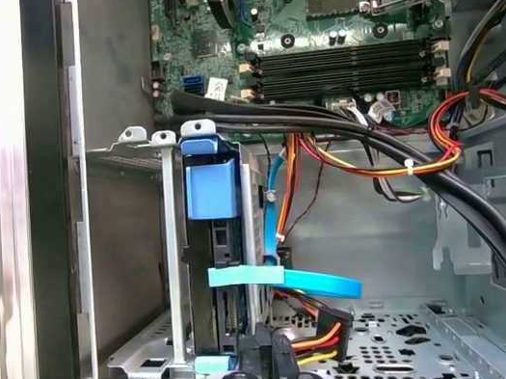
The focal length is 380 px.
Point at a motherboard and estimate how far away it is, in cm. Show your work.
Position in the image: (293, 32)
Opposite edges: (152, 43), (435, 43)
Size in the image = 435 − 152 = 283 px
True size ≈ 23.3 cm
Depth = focal length × true size ÷ size in the image = 380 × 23.3 ÷ 283 = 31.3 cm
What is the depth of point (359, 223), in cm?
32.6
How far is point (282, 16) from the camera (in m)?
0.32
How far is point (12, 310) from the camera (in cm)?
38.3
